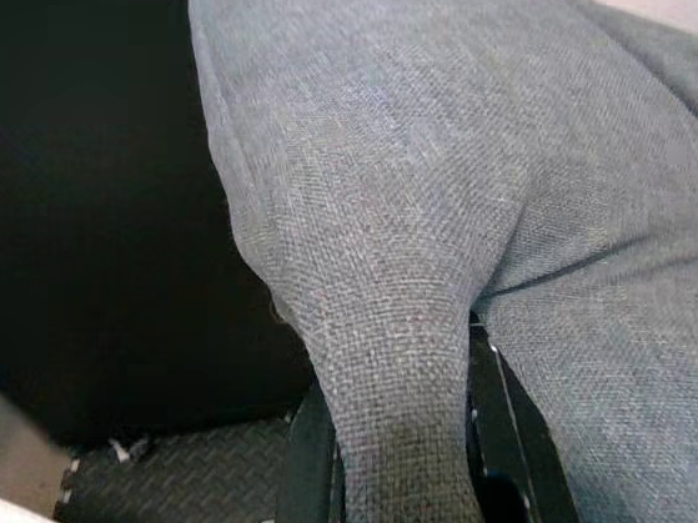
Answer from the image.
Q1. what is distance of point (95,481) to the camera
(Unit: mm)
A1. ~856 mm

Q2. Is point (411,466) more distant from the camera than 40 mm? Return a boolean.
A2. true

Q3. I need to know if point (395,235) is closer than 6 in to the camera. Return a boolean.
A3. true

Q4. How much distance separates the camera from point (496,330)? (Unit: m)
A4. ~0.111 m

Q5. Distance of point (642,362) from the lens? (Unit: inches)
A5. ~4.1 in

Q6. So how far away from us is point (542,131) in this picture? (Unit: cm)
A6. ~11.8 cm

